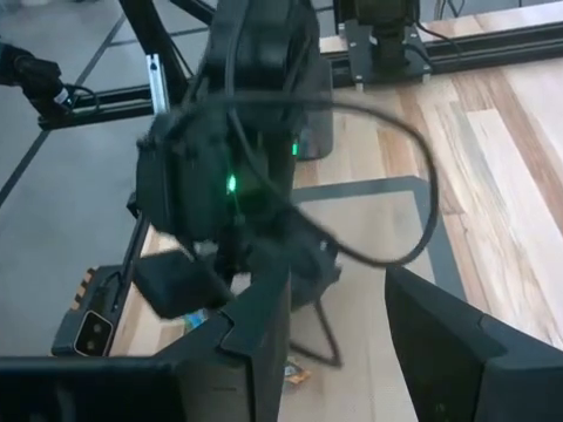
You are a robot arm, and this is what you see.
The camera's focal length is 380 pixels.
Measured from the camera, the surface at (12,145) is 2439 mm away.
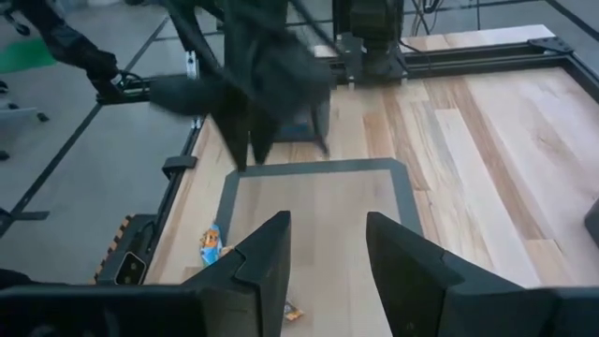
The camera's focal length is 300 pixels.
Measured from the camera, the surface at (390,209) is 437 mm away.
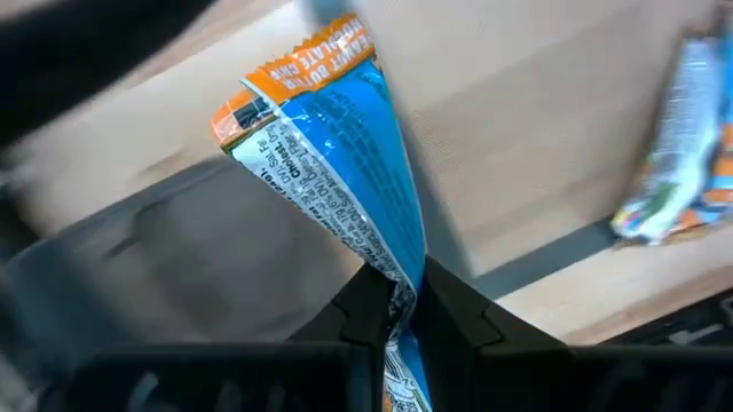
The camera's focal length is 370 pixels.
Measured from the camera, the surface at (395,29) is 217 mm away.
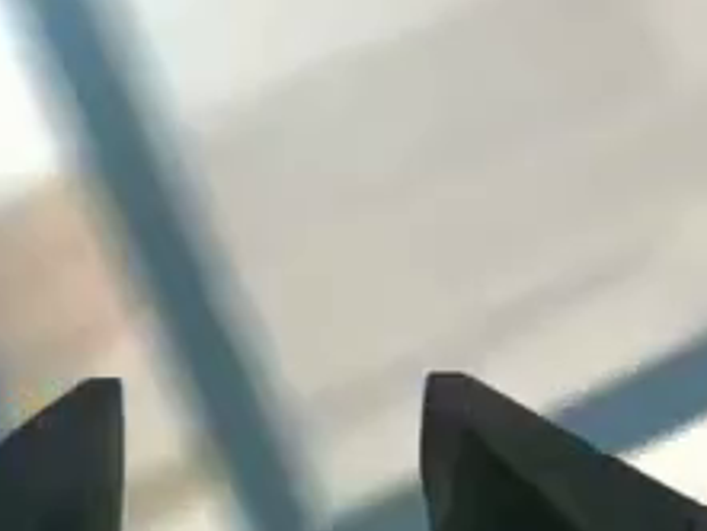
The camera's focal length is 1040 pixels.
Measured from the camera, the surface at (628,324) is 346 mm away.
